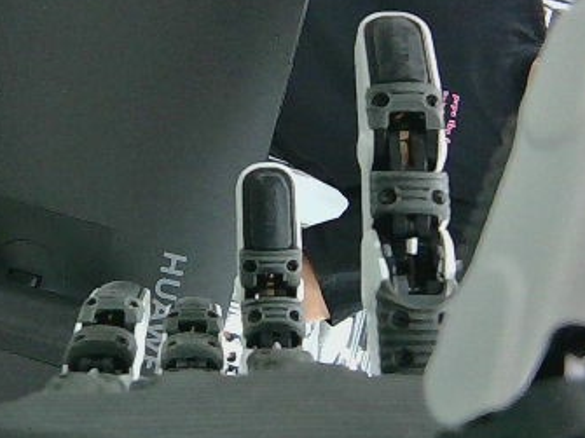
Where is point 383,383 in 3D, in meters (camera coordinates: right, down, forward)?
(0.011, 0.019, 0.098)

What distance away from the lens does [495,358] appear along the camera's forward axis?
0.075 m

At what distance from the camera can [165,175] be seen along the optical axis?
1.995 ft

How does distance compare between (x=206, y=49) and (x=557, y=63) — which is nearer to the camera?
(x=557, y=63)

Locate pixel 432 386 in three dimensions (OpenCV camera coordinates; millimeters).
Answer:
(13, 16, 82)

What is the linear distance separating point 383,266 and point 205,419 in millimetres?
108

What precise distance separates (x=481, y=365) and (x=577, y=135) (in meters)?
0.022

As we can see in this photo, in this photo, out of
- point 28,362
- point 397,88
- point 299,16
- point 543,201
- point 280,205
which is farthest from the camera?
point 28,362

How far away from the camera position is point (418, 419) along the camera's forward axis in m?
0.088

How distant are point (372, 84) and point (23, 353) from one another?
52.1cm

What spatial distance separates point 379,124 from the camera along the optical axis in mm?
189

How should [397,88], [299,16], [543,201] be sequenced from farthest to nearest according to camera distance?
1. [299,16]
2. [397,88]
3. [543,201]

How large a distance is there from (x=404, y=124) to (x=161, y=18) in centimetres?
43.9

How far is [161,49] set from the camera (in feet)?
1.952

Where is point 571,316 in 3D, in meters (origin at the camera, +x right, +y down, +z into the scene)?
(0.023, 0.008, 0.071)

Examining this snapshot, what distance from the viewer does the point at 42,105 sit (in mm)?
605

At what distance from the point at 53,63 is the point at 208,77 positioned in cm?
12.1

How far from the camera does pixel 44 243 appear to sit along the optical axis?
2.033ft

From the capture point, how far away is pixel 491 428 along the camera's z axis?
73mm

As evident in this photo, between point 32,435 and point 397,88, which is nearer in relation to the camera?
point 32,435

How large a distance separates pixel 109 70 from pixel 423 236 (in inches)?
18.08

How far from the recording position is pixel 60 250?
62.0cm

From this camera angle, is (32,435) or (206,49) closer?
(32,435)
